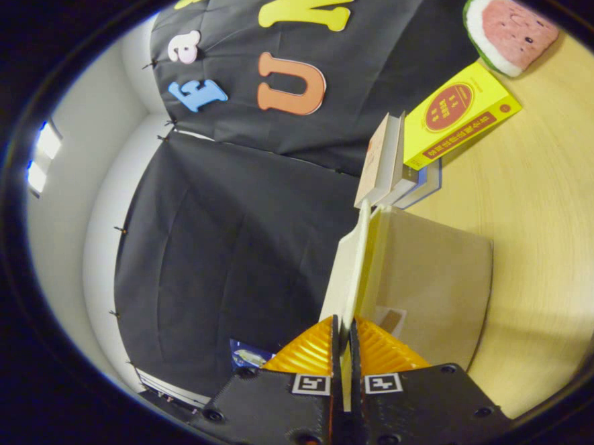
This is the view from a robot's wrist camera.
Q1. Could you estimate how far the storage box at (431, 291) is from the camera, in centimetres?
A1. Somewhere near 16.1 cm.

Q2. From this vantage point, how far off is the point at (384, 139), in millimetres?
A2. It's roughly 473 mm from the lens.

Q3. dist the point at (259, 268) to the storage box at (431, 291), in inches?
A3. They're about 39.9 in apart.

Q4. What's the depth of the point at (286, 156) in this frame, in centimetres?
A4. I'd say 115.0 cm.

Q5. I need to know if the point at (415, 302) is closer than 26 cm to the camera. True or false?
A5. True

